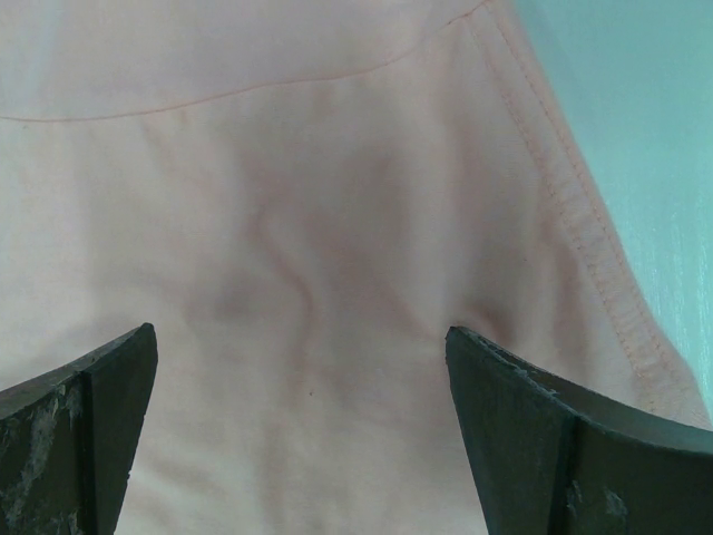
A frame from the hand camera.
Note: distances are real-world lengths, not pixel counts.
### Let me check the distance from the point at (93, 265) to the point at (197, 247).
4.5 centimeters

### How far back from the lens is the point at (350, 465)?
16.9 centimeters

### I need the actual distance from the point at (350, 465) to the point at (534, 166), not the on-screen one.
11.6 centimeters

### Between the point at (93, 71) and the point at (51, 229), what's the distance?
6.2 centimeters

